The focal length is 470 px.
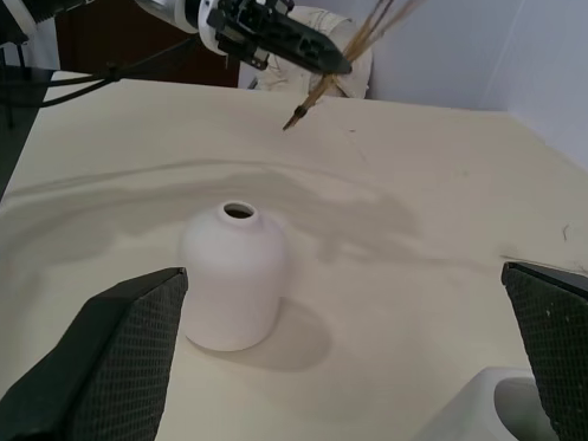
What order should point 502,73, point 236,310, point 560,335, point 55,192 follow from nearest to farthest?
point 560,335, point 236,310, point 55,192, point 502,73

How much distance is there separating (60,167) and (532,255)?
0.49 m

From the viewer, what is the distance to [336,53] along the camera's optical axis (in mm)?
334

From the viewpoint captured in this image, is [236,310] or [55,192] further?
[55,192]

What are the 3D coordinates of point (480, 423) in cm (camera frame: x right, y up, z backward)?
(5.3, -5.7, -12.7)

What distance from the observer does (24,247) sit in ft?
1.22

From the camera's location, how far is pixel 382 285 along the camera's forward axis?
40.2 centimetres

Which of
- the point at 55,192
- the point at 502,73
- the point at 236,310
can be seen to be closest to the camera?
the point at 236,310

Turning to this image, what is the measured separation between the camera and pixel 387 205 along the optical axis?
20.15 inches

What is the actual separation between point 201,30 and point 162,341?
1.030 feet

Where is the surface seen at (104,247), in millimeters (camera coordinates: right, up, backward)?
(-154, -22, -386)

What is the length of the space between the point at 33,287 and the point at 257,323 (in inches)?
6.61

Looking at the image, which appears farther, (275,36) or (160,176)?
(160,176)

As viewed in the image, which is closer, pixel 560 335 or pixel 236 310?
pixel 560 335

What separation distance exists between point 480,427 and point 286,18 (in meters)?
0.30

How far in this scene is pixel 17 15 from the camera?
0.30 metres

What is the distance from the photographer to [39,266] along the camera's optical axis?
0.36 metres

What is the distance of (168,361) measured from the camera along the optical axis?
0.09 metres

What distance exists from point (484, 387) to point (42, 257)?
13.53 inches

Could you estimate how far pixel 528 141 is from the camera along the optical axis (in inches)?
30.37

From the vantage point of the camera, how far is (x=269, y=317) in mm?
316

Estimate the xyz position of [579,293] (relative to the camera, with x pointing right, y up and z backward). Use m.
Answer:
(0.048, -0.012, -0.076)

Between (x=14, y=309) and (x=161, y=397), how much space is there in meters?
0.29
